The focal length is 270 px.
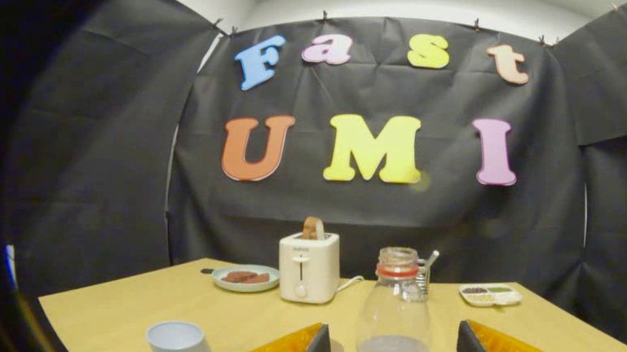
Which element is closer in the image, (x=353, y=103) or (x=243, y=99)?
(x=353, y=103)

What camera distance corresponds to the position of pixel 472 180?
80.2cm

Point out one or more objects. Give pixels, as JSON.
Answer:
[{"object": "table", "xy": [107, 317]}]

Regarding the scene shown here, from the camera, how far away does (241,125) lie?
1190mm

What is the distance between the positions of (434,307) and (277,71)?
128.4cm

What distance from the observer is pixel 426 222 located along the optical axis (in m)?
0.82

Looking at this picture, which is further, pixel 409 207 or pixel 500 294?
pixel 409 207

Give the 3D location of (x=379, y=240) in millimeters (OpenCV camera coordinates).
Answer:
(217, 248, 851)

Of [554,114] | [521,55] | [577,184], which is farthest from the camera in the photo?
[521,55]

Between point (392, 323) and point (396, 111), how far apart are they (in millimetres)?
959

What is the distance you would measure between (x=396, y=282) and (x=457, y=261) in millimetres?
758

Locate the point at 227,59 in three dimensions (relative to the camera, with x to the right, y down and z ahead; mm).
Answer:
(-563, -794, 1392)

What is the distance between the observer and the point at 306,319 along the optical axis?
46.1cm

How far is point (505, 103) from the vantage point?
845 mm

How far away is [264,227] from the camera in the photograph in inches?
39.50

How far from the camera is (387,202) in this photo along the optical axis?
87.8cm

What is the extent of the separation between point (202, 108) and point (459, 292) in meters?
1.45

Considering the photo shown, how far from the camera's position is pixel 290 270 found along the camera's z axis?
1.882 ft
